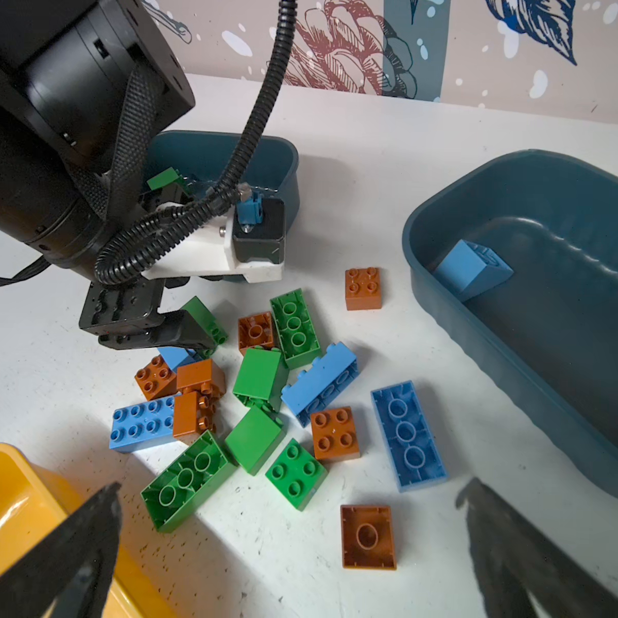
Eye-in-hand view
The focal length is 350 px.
(1) A box must be placed so both the blue brick at 473,268 and the brown brick at 367,536 are to its right in the image. Which one should it sit just beside, the brown brick at 367,536 or the blue brick at 473,268?
Solution: the brown brick
(2) Tallying items from right to left across the image, does the blue brick at 473,268 get tallied before the brown brick at 367,536?
Solution: yes
